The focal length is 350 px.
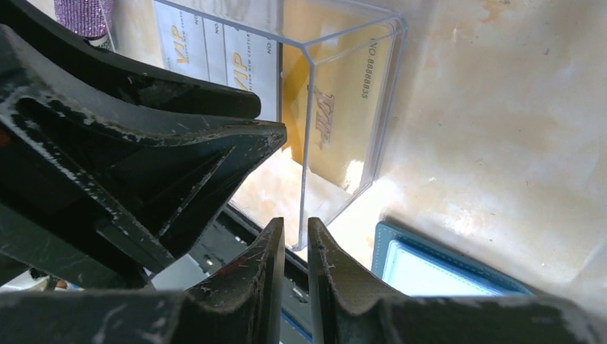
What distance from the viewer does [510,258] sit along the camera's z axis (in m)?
0.157

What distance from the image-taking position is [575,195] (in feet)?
0.420

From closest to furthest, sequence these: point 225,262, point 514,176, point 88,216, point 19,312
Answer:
point 19,312 < point 88,216 < point 514,176 < point 225,262

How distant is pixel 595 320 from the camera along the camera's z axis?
0.470 ft

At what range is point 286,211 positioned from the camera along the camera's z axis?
0.267 metres

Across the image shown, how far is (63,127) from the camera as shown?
0.089m

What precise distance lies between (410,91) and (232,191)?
9.2cm

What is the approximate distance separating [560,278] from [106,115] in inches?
7.07

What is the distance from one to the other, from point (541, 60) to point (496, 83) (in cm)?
1.6

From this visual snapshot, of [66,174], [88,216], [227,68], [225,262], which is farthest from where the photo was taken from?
[225,262]

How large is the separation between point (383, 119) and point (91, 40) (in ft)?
0.901

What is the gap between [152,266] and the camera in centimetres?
13.5

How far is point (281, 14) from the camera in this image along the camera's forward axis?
178 millimetres

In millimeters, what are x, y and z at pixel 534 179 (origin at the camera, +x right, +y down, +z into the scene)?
(91, 3, 135)

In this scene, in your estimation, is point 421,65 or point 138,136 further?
point 421,65

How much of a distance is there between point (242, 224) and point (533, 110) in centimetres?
27.2

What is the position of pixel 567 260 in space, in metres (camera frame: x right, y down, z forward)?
(0.108, 0.036, 0.140)

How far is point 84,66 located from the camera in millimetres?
119

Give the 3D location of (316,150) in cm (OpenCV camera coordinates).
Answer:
(0.7, -1.2, 19.1)

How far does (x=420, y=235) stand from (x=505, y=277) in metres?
0.044

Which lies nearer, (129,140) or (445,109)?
(129,140)

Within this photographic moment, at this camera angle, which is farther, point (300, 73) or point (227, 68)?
point (227, 68)

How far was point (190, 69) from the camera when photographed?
0.805ft
